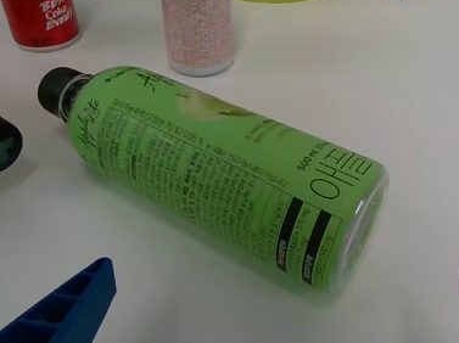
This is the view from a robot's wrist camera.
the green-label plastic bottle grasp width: 0.059 meters
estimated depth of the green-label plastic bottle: 0.198 meters
